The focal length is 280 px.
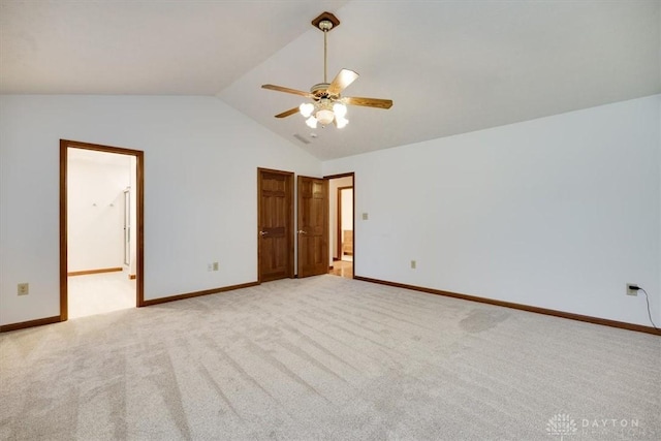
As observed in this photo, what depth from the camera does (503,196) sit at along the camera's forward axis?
3.91 metres

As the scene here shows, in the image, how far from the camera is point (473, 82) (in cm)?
323

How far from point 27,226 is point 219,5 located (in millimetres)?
3170

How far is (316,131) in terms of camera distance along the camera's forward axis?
5.10m

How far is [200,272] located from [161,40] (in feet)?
10.3

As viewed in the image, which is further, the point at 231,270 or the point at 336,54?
the point at 231,270

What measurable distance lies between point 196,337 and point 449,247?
366cm

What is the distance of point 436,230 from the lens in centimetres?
457

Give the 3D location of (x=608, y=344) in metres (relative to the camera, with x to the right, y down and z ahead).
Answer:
(2.68, 1.19, 2.73)

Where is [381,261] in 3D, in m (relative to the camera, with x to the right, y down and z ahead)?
(0.96, 0.78, 5.34)

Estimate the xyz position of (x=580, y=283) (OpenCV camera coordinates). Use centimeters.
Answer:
(297, 75, 337)

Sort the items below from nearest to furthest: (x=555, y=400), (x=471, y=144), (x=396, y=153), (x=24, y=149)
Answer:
(x=555, y=400) → (x=24, y=149) → (x=471, y=144) → (x=396, y=153)

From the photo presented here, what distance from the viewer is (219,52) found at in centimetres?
311

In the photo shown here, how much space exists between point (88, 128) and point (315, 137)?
328 centimetres

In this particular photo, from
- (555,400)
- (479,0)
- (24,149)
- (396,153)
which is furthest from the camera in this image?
(396,153)

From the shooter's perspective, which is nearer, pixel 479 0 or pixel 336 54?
pixel 479 0

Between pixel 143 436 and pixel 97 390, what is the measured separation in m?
0.72

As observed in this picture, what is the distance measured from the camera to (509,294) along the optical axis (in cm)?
388

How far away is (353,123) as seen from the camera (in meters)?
4.59

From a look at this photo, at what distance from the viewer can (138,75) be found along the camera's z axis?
3209 millimetres

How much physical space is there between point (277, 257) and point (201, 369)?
11.1 ft

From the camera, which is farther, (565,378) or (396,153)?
(396,153)

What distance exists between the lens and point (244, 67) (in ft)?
11.9
